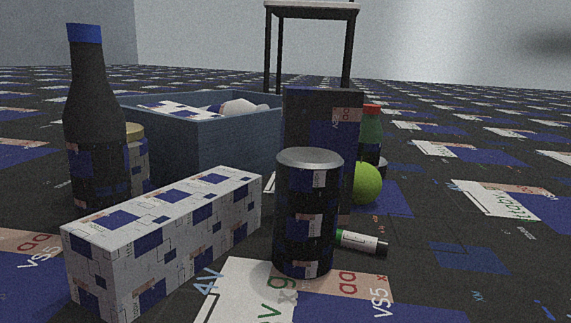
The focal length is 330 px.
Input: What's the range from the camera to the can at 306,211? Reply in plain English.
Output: That's 30.0 cm.
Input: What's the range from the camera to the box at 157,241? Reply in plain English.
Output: That's 27.3 cm.
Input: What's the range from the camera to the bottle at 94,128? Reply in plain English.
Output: That's 33.7 cm.
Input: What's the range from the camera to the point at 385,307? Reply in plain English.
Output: That's 29.5 cm.
